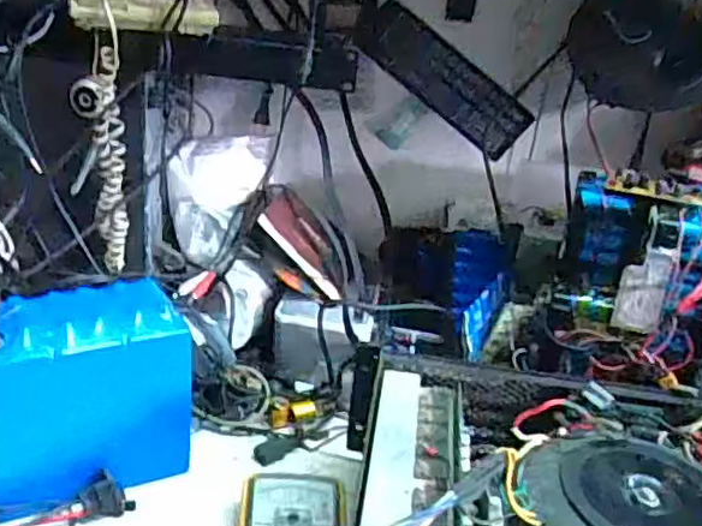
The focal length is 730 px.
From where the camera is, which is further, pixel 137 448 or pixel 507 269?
pixel 507 269

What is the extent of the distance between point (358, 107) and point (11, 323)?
483mm

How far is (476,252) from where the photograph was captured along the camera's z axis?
82.0cm

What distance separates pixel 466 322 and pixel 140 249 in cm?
37.8

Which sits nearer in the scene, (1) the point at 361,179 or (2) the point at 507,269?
(2) the point at 507,269

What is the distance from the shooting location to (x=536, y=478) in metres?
0.57

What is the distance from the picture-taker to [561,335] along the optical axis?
0.73 metres

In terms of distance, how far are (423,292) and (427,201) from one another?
0.12 m

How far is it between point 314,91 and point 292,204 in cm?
14.2

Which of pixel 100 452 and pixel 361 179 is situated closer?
pixel 100 452

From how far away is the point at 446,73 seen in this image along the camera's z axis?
2.980ft

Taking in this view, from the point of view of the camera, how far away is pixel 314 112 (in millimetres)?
879

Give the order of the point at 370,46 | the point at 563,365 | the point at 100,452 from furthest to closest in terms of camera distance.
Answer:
the point at 370,46 → the point at 563,365 → the point at 100,452

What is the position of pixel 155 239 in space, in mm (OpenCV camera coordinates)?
(-231, -28, 856)

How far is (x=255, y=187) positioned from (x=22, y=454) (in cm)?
40.8

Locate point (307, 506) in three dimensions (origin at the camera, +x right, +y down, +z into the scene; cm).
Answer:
(-3.8, 20.8, 62.4)

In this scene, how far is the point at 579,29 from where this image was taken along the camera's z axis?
0.82 metres

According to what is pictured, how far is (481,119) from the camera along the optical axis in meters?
0.90

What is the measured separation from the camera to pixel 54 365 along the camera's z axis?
0.60 meters

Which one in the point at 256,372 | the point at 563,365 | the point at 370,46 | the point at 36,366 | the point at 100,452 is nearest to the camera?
the point at 36,366

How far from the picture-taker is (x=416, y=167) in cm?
90.2

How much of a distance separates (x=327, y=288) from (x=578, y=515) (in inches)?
15.73

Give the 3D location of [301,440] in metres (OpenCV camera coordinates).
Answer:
(-0.053, 0.189, 0.778)
